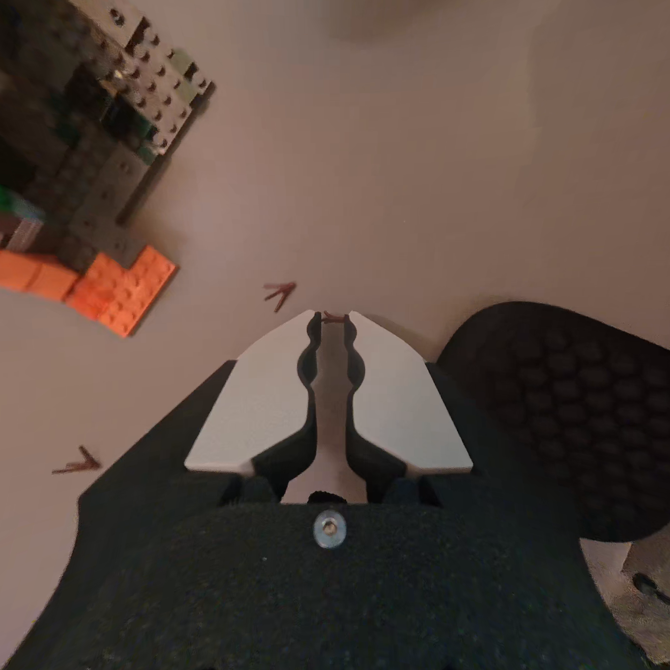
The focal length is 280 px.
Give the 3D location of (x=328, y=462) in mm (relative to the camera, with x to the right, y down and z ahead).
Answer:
(-4, 80, 177)

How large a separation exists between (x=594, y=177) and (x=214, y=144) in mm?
197

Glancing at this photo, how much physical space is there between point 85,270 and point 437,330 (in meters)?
0.189

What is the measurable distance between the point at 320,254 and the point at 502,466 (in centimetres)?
12.2

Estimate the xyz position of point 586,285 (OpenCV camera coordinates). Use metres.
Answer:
(0.144, -0.028, 0.161)

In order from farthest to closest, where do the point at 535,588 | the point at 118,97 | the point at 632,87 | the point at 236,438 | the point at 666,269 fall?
the point at 666,269
the point at 632,87
the point at 118,97
the point at 236,438
the point at 535,588

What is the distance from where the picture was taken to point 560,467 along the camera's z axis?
163mm

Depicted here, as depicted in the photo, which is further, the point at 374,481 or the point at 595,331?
the point at 595,331

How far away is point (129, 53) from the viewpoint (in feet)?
0.408

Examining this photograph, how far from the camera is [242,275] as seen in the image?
0.151m

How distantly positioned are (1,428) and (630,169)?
0.375 meters

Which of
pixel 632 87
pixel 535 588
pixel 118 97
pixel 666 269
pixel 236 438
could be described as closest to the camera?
pixel 535 588

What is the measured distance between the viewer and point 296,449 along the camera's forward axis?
69 mm

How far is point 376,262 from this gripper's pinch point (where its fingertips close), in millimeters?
39

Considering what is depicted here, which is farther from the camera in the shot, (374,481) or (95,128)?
(95,128)

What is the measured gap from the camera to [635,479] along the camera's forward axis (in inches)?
6.60

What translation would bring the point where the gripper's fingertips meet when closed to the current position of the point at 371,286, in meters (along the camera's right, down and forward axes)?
(0.022, -0.018, 0.012)

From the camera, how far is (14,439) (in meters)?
0.162

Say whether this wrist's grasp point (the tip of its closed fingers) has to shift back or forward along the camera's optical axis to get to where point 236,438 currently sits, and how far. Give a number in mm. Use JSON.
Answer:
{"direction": "back", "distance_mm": 75}

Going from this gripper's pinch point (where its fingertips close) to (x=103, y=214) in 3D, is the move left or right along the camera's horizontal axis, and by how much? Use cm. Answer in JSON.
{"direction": "left", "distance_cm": 11.0}

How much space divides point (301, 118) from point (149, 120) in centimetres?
7.0

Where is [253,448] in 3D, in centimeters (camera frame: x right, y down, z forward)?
(-1.9, 2.7, 6.6)

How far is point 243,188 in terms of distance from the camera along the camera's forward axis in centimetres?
14.2

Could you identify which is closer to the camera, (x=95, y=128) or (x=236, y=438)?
(x=236, y=438)

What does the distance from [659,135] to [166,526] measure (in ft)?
0.854

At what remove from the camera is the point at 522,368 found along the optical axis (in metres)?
0.149

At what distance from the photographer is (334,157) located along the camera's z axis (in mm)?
141
